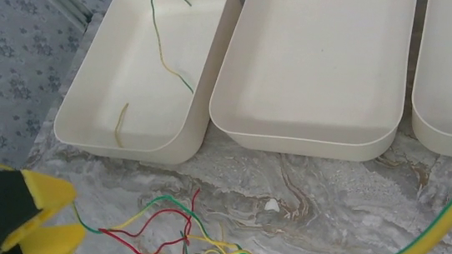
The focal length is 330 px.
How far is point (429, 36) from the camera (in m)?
0.466
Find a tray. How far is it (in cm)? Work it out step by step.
Pixel: (312, 81)
Edge pixels: (231, 42), (406, 63)
Span in pixels = sqrt((406 - 231)^2 + (63 - 42)^2) = 176 px
True span: about 25.9 cm
Depth = focal length * true span / span in pixels = 330 * 25.9 / 176 = 48.6 cm
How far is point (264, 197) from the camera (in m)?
0.463
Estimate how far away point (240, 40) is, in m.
0.509
